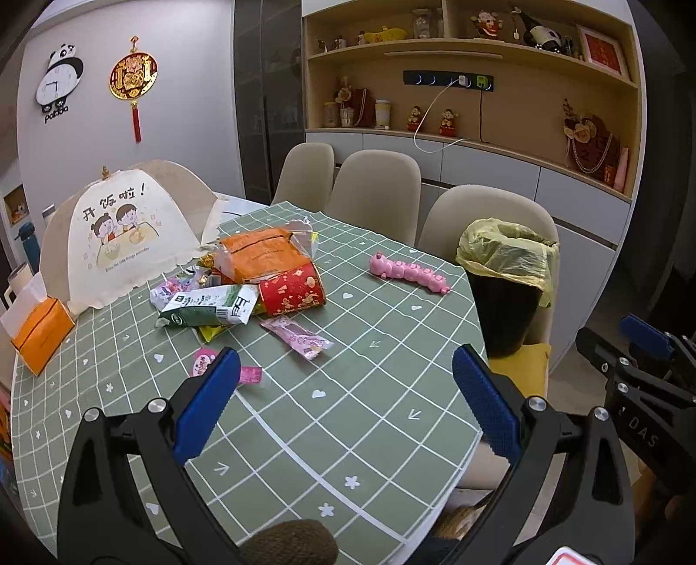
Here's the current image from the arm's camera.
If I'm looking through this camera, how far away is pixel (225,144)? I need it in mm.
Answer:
1821 mm
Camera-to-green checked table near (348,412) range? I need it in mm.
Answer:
254 mm
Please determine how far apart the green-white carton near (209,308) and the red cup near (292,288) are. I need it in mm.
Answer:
117 mm
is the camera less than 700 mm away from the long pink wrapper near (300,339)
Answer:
Yes
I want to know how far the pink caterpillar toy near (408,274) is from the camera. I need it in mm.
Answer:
438 mm
